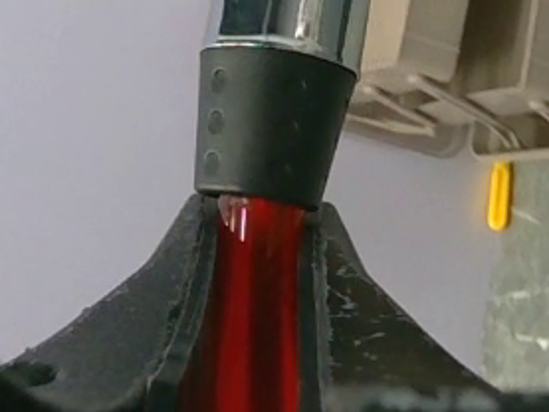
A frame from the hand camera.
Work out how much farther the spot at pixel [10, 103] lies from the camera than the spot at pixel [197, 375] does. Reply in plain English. My estimate is 610 mm.
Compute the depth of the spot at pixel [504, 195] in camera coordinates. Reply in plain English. 816 mm or so.
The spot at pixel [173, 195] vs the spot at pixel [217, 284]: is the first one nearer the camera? No.
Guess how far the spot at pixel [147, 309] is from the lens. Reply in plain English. Looks like 95 mm.
